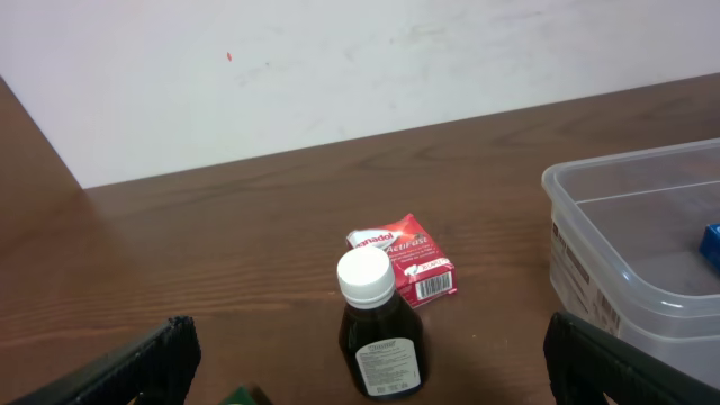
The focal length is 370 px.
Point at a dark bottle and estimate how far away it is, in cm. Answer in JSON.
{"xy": [380, 330], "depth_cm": 20.6}
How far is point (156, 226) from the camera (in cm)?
50.6
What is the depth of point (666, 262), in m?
0.289
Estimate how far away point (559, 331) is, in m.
0.088
